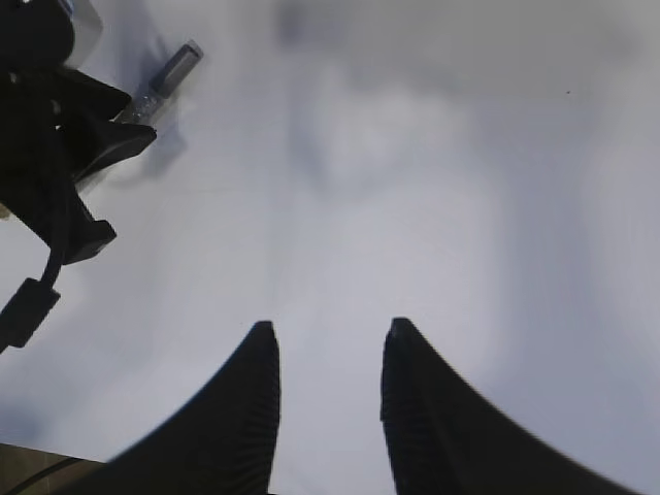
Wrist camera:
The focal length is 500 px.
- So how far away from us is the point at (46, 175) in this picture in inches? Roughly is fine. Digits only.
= 9
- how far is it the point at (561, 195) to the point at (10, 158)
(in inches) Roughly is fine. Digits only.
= 11
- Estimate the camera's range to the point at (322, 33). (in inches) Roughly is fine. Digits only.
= 12
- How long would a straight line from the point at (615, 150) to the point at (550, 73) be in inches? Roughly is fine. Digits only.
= 2
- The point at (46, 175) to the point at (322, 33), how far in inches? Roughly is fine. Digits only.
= 7
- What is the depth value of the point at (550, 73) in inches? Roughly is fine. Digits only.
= 11
